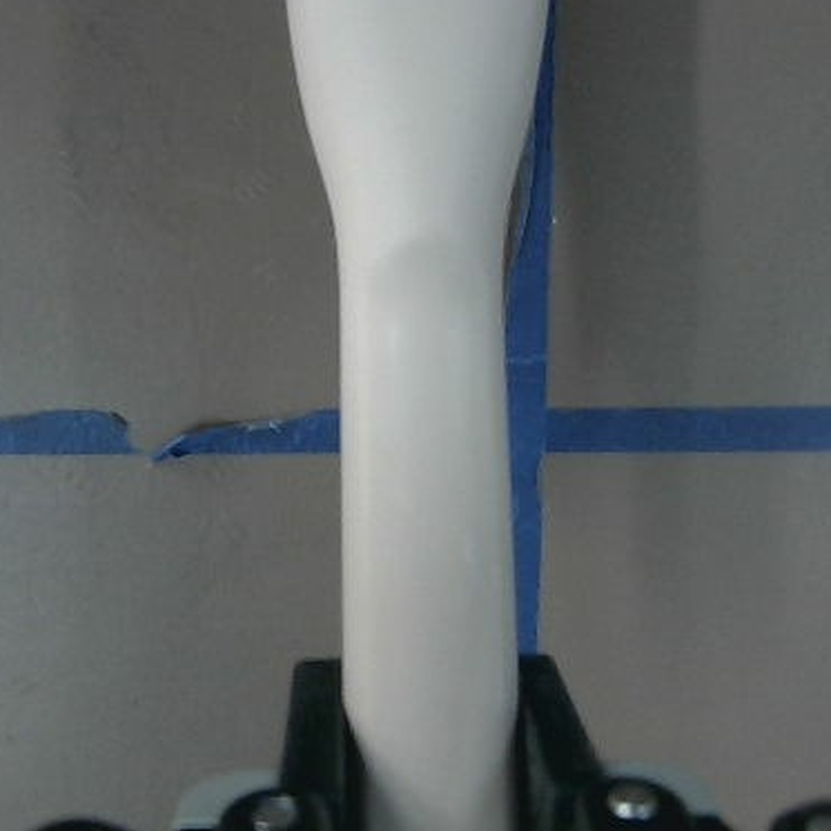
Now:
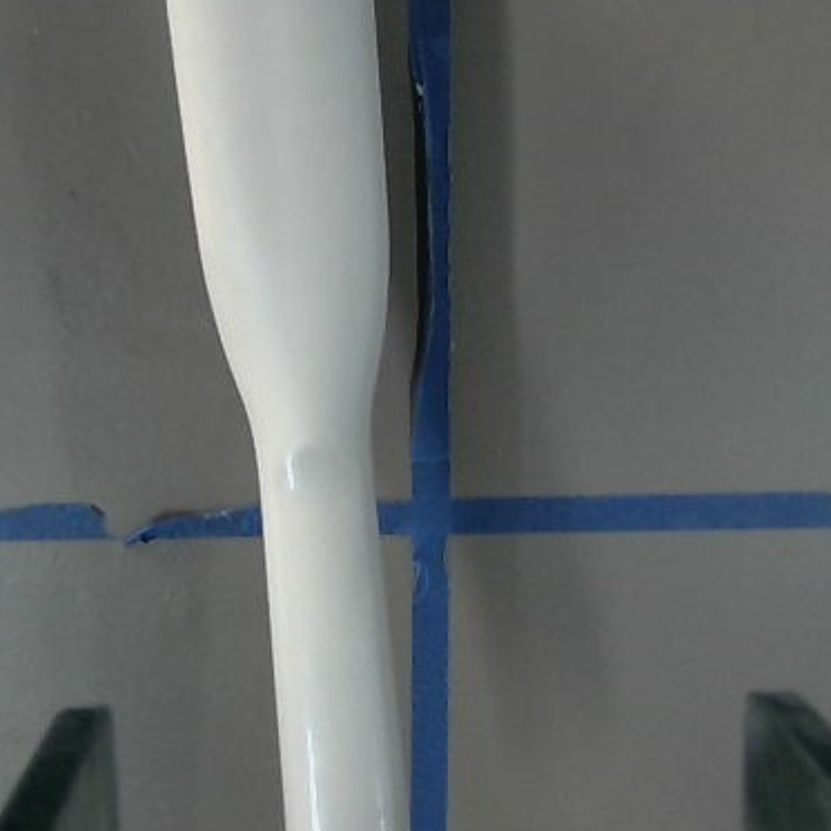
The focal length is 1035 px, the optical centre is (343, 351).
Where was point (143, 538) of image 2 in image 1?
[175, 452]
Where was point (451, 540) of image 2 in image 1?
[546, 459]
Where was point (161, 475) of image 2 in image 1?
[197, 378]
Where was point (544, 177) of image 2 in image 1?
[673, 8]
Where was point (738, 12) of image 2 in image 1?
out of view
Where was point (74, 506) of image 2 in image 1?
[92, 414]
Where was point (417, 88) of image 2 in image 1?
out of view
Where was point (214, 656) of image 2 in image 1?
[259, 595]
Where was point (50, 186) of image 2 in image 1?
[62, 18]
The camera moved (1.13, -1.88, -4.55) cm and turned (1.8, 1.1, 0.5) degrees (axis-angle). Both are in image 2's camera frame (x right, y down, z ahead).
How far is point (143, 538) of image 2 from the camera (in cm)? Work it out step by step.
Match in image 1: (175, 452)
Lens distortion: small
With the camera's turn undone = (175, 452) rotated by (-1.8, -1.1, -0.5) degrees = (155, 487)
Shift in y = 487 − 538 = -51 px
Pixels from centre = 487 − 351 = 136 px
Depth = (focal length × move down − pixels from centre × move ahead) / shift = (1035 × (-1.88) − 136 × (-4.55)) / (-51) = (-1945.8 − (-618.8)) / (-51) = -1327 / (-51) = 26.0 cm
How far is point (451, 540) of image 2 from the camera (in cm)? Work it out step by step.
Match in image 1: (546, 459)
Lens distortion: small
With the camera's turn undone = (546, 459) rotated by (-1.8, -1.1, -0.5) degrees = (527, 490)
Shift in x = 527 − 451 = 76 px
Pixels from centre = 527 − 343 = 184 px
Depth = (focal length × move right − pixels from centre × move ahead) / shift = (1035 × 1.13 − 184 × (-4.55)) / 76 = (1169.55 − (-837.2)) / 76 = 2006.75 / 76 = 26.4 cm
